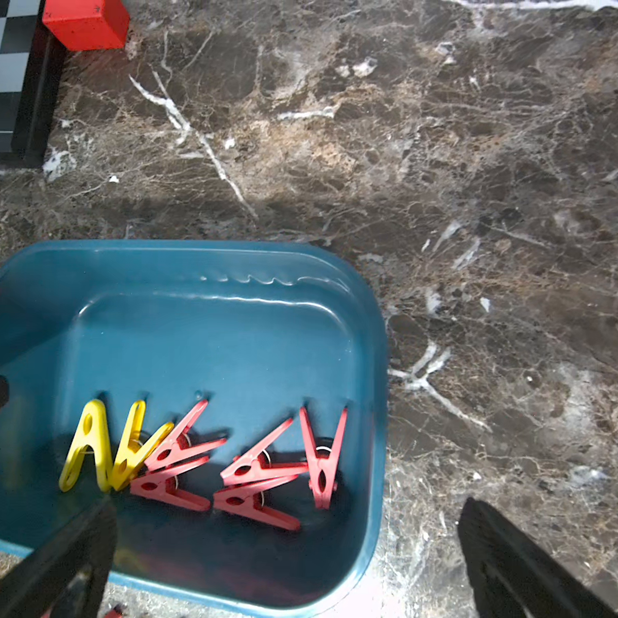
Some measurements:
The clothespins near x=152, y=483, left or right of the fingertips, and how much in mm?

91 mm to the left

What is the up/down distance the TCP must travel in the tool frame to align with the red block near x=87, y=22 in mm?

162 mm up

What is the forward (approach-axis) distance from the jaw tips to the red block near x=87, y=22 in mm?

approximately 284 mm

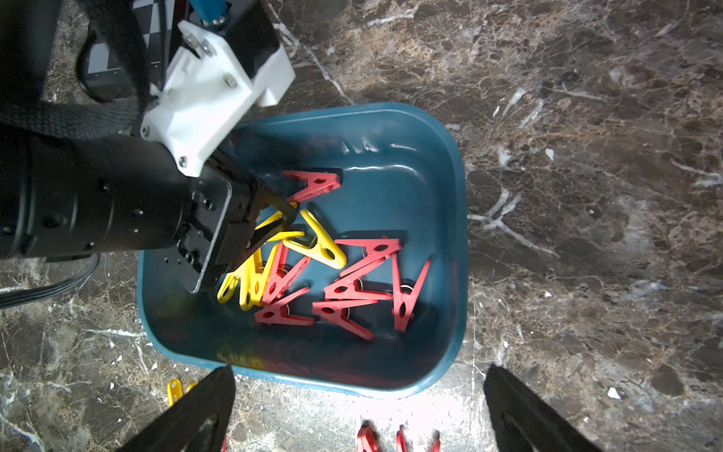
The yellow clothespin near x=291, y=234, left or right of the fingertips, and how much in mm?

61 mm to the left

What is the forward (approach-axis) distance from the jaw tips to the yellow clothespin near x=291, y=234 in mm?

approximately 140 mm

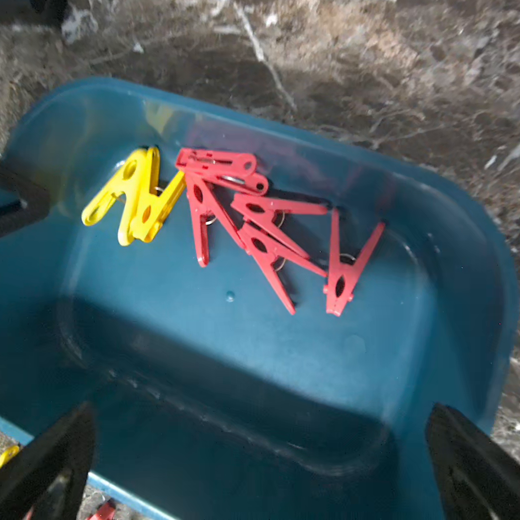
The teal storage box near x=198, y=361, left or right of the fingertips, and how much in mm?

39 mm to the left

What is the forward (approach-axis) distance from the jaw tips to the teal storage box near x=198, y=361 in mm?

approximately 95 mm

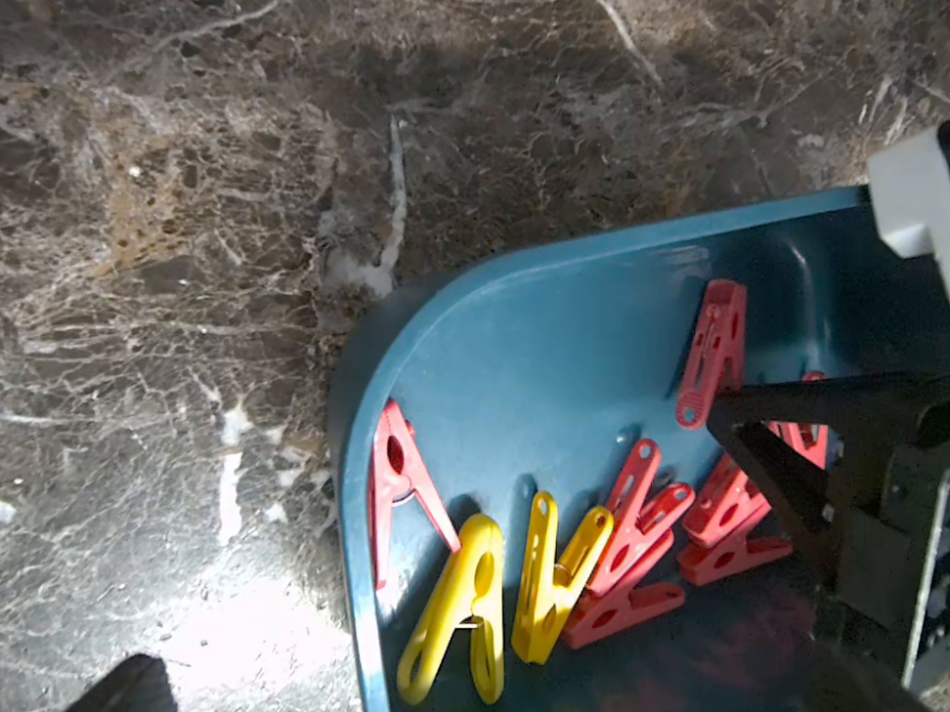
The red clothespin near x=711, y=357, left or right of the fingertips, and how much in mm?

91 mm to the right

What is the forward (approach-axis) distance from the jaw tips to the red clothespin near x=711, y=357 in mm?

approximately 163 mm

